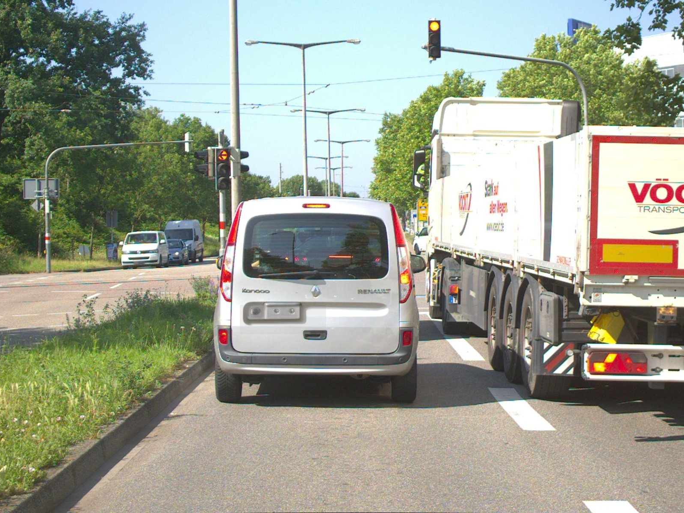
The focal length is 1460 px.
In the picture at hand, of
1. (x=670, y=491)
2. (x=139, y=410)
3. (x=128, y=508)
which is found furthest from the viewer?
(x=139, y=410)

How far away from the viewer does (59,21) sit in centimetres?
7810

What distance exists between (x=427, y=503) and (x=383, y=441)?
2437mm

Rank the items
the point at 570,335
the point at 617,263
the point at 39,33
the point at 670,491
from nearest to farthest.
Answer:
the point at 670,491, the point at 617,263, the point at 570,335, the point at 39,33

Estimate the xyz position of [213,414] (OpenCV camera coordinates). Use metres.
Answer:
(-1.04, 1.28, 11.91)

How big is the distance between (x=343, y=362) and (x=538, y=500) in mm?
4070

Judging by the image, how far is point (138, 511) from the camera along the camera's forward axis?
7876 millimetres

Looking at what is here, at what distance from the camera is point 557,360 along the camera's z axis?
12.6 m

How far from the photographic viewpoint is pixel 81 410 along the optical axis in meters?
10.0

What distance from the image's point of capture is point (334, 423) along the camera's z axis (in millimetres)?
11480

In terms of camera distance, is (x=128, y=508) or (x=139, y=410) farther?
(x=139, y=410)

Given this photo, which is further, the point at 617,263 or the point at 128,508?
the point at 617,263

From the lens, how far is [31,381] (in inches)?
452

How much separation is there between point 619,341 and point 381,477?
2.76 meters

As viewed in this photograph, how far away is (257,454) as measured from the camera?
32.6 ft

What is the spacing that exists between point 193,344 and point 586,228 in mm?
6680

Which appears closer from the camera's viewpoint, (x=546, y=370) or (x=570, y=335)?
(x=570, y=335)

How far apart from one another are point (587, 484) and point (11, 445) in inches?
135

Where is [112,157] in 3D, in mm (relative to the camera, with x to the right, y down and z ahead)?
(-12099, -5206, 77331)

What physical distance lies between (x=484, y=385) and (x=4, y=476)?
291 inches

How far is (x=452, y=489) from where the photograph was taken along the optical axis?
28.6 feet

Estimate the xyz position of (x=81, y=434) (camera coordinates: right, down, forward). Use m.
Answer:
(-1.67, 1.13, 9.40)

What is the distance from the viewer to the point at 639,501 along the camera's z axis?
813 cm
